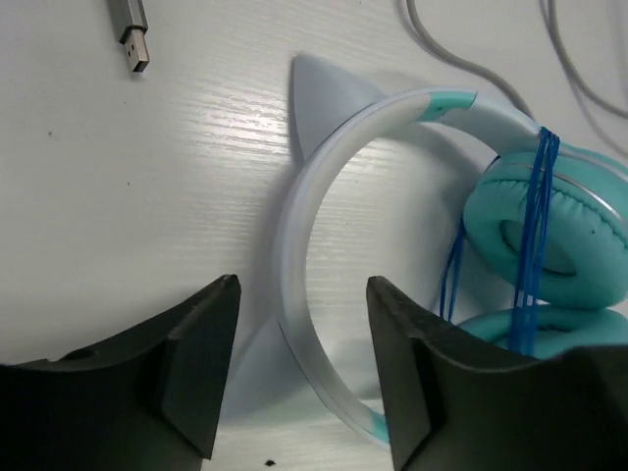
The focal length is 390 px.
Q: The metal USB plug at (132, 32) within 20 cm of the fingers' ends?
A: yes
